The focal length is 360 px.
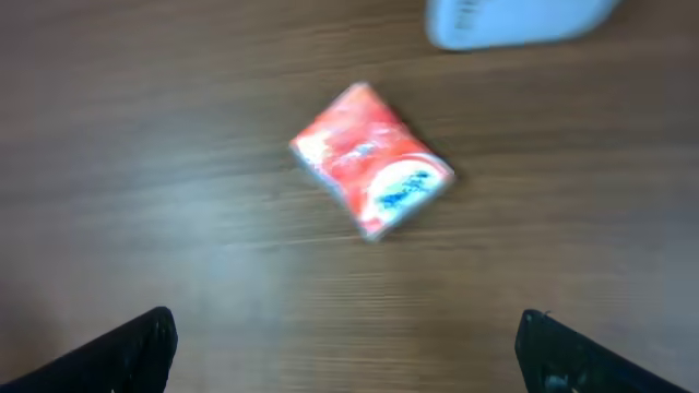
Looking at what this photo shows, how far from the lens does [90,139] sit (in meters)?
0.259

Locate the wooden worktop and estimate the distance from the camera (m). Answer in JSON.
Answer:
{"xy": [153, 187], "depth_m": 0.244}

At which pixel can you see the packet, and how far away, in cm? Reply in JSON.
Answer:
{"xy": [371, 161], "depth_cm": 19.1}

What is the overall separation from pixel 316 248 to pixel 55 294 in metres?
0.189

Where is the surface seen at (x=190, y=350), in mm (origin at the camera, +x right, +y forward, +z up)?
(-98, 221, -98)

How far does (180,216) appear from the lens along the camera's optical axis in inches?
9.33

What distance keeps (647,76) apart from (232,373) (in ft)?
0.989

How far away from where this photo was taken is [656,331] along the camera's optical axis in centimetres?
18.2

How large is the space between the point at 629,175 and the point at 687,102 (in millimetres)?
53

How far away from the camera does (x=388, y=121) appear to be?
193 millimetres

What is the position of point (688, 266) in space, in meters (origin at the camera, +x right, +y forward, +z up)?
(0.180, 0.184, -0.038)

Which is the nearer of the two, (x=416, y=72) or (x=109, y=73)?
(x=416, y=72)

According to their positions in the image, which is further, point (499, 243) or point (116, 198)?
point (116, 198)

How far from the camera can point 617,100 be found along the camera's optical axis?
0.667 feet

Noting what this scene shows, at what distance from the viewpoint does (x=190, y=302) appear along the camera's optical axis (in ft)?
0.742

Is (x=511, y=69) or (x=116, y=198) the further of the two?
(x=116, y=198)

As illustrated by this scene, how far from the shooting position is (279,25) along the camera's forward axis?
248mm

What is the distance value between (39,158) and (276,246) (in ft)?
0.660

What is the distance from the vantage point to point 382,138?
0.192 m
